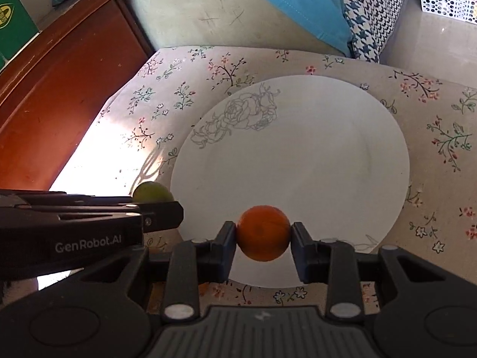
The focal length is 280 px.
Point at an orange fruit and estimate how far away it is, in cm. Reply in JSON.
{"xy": [263, 237], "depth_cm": 12.9}
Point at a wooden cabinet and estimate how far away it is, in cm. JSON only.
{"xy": [38, 104], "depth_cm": 29.5}
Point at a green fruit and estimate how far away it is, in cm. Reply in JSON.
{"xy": [151, 191], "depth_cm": 18.8}
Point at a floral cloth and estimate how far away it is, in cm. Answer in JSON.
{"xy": [474, 172], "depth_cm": 19.0}
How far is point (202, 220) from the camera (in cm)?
22.7
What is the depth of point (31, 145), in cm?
30.0
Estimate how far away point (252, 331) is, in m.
0.051
